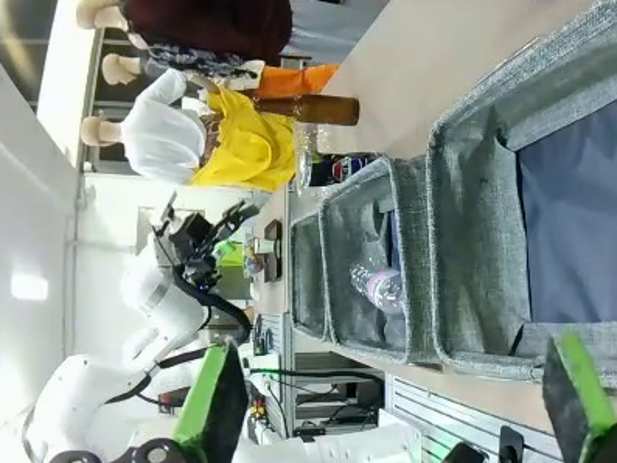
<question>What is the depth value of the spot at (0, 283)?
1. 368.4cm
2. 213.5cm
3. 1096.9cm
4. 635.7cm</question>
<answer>1.</answer>
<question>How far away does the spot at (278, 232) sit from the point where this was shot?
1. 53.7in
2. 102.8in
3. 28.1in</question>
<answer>2.</answer>
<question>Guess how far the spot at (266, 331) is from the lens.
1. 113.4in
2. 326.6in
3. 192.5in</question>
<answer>1.</answer>
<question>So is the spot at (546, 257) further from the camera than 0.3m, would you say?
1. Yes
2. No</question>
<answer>1.</answer>
